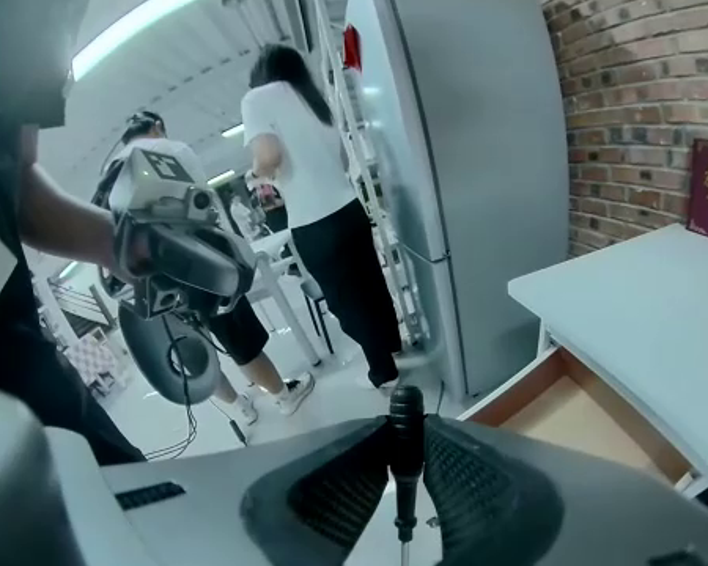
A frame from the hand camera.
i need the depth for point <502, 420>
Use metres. Maybe 0.359 m.
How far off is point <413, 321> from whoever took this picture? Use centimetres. The depth is 125.6 cm.
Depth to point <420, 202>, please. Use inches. Close to 22.6 in.
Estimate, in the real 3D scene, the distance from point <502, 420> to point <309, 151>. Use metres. Looks like 0.899 m.
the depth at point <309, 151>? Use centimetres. That's 73.7 cm.
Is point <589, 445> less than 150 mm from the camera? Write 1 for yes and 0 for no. 0
